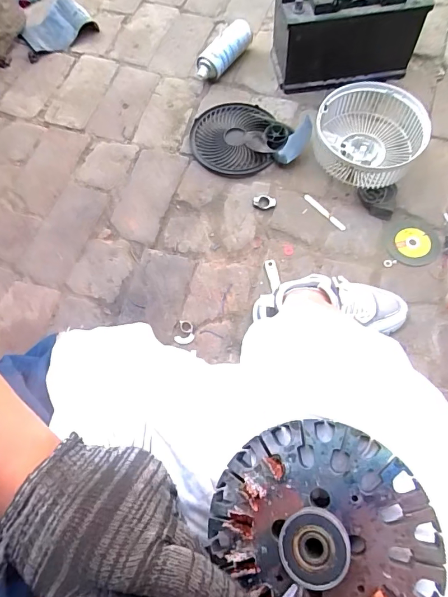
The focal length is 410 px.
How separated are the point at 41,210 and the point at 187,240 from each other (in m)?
0.337

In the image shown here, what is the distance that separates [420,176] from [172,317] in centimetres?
60.0

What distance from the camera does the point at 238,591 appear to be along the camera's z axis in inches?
8.79

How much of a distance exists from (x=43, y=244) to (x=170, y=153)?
34.4cm

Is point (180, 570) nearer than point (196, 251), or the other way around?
point (180, 570)

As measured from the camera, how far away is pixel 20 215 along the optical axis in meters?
0.898

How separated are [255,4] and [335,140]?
49.1 centimetres

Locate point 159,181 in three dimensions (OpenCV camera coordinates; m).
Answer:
(-0.144, -0.259, 0.906)

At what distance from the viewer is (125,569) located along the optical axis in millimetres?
206

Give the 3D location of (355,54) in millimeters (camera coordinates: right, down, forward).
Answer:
(284, -526, 879)

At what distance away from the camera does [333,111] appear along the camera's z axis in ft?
2.853

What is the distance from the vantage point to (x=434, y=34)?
969 mm

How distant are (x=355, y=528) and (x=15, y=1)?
1373mm

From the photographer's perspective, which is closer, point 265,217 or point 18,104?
point 265,217

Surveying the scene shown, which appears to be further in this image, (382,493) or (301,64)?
(301,64)

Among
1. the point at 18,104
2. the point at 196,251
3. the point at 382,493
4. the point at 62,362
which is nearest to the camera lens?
the point at 382,493

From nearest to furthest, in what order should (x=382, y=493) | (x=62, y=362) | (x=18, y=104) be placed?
(x=382, y=493) → (x=62, y=362) → (x=18, y=104)

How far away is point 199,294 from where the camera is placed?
0.804m

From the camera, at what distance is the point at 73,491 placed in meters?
0.235

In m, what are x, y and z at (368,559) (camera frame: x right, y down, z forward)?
(0.086, 0.156, 0.243)

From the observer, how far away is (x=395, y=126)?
85.0 centimetres

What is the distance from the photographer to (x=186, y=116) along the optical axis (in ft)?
3.158

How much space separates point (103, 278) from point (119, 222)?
0.129 metres
